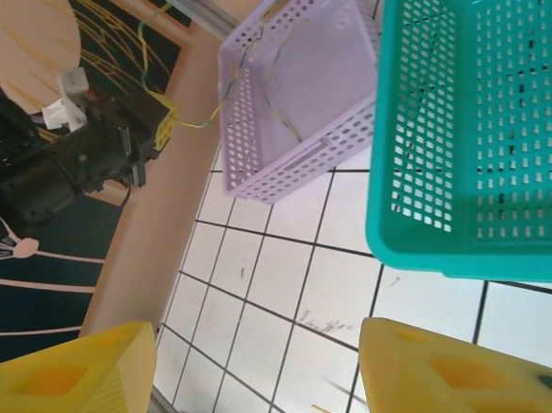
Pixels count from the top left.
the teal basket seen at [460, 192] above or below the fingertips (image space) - Above
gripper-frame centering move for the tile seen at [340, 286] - Right 4.0 inches and down 8.2 inches
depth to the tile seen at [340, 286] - 16.9 inches
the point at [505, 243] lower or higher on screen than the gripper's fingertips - Higher
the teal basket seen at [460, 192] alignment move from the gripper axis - Right 7.8 inches and down 3.0 inches
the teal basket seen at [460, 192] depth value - 13.8 inches
